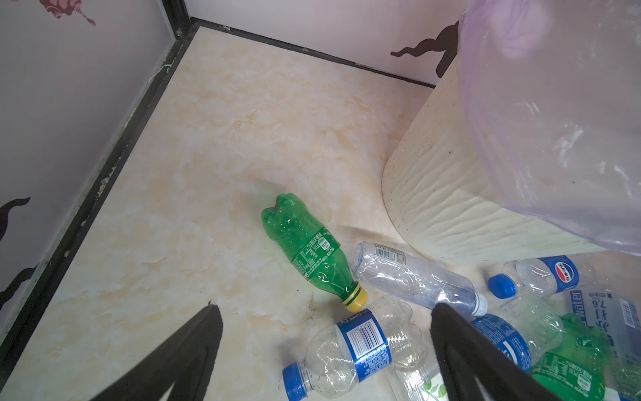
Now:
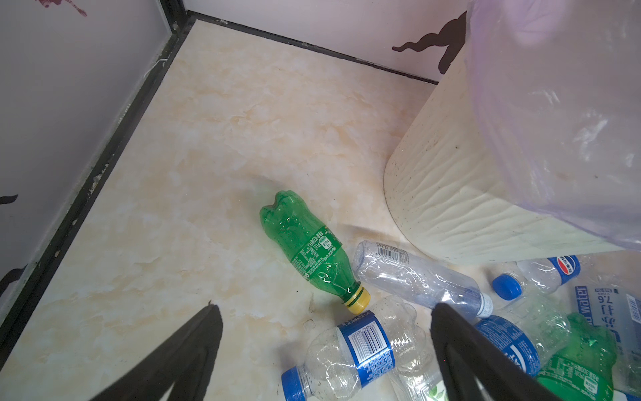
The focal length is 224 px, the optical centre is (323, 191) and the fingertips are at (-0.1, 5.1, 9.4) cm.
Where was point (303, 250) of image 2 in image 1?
[303, 251]
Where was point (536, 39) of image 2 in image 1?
[517, 54]
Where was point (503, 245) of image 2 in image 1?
[495, 245]
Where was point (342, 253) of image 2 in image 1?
[340, 254]
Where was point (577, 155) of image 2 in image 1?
[556, 161]
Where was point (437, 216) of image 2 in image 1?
[432, 217]
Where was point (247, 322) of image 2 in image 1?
[249, 319]
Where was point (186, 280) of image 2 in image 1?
[191, 279]
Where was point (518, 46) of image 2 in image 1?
[502, 60]
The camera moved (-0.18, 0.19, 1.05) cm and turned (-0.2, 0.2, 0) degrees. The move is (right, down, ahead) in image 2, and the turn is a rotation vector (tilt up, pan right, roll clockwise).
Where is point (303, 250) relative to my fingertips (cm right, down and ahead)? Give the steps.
Same point in image 1: (303, 251)
Lens distortion: small
With the camera's turn undone = (303, 251) rotated by (0.2, -0.2, 0) degrees = (302, 250)
Disparity in x = 302 - 303 = -1 px, too small to triangulate
Depth by eye ≈ 25.6 cm
Right of the camera ≈ -2.3 cm
Down from the camera ≈ 6.3 cm
Offset = (right, down, depth) - fingertips = (-2.3, 6.3, 25.6) - (-0.1, 5.1, 9.4) = (-2.2, 1.2, 16.2) cm
If I closed now, would that point be between the fingertips? no
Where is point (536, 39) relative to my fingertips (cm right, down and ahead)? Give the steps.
Same point in image 1: (517, 54)
Lens distortion: small
With the camera's turn undone = (517, 54) rotated by (0.2, -0.2, 0) degrees = (516, 53)
Disparity in x = 516 - 536 = -20 px
Pixels from centre = 516 - 323 = 193 px
Depth = (focal length * move right - pixels from centre * move ahead) / disparity = (224 * (-0.18) - 193 * 1.05) / (-20) = (-40.32 - 202.65) / (-20) = -242.97 / (-20) = 12.1 cm
Right of the camera ≈ 11.5 cm
Down from the camera ≈ -7.6 cm
Offset = (right, down, depth) - fingertips = (11.5, -7.6, 12.1) - (-0.1, 5.1, 9.4) = (11.6, -12.7, 2.7) cm
If I closed now, would that point be between the fingertips? no
